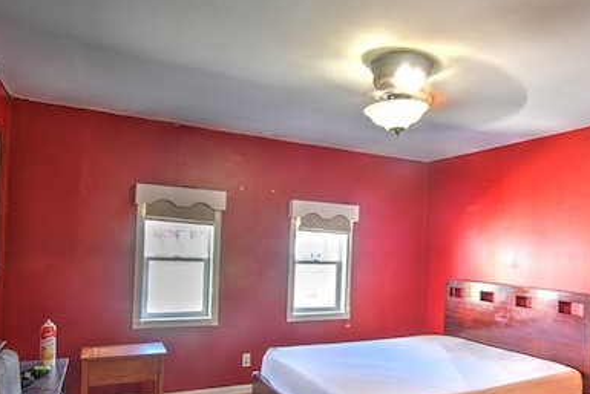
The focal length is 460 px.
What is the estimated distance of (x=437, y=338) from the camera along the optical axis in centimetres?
408

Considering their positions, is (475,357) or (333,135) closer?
(475,357)

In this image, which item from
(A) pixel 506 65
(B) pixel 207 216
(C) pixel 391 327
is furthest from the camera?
(C) pixel 391 327

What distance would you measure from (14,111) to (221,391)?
8.94 feet

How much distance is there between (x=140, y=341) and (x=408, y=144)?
2964 mm

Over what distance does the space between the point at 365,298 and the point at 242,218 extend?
1570mm

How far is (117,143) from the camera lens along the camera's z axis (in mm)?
3873

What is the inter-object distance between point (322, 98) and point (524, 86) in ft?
4.13

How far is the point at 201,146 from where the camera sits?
412cm

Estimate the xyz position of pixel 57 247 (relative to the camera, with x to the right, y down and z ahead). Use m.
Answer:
(-1.78, 0.40, 3.64)

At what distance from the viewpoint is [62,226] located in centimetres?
366

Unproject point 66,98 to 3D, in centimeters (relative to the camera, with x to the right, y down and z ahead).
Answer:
(-161, -68, 356)

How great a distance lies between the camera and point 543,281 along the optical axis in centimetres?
362

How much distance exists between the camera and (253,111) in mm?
3546

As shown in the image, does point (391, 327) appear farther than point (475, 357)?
Yes

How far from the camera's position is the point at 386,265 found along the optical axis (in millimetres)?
4876

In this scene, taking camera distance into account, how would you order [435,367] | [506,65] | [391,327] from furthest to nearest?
[391,327] → [435,367] → [506,65]

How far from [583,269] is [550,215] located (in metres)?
0.52

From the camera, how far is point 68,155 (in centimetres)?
373

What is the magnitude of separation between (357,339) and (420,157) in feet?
6.75

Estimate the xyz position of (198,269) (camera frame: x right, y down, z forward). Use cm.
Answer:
(-84, 65, 412)

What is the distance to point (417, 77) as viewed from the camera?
245 centimetres

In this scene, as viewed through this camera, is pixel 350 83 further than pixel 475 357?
No
